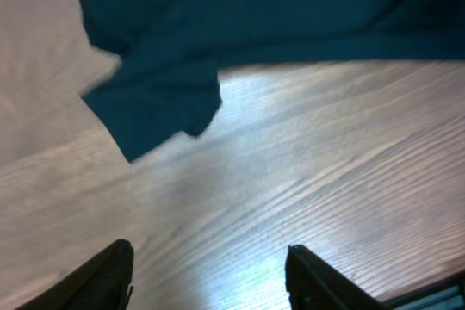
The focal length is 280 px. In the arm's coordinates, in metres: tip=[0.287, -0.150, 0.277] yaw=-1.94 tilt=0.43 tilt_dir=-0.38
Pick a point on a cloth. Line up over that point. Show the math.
Cloth: pixel (179, 39)
Spot straight below the gripper: (209, 174)
Gap right in the image ≈ -0.042 m
Gap up in the image ≈ 0.177 m
Image right, in the arm's axes = (cos(yaw), sin(yaw)) = (cos(-1.94), sin(-1.94)) = (-0.361, -0.933)
Image up, in the arm's axes = (-sin(yaw), cos(yaw)) = (0.933, -0.361)
Move = gap right × image right + gap up × image up = -0.042 × (-0.361, -0.933) + 0.177 × (0.933, -0.361) = (0.180, -0.025) m
Goal = tip + move = (0.287, -0.150) + (0.180, -0.025) = (0.467, -0.175) m
Distance to move = √(0.180² + (-0.025)²) = 0.182 m
Lined up before the move (within 0.02 m)? 0.182 ≥ 0.02, so no
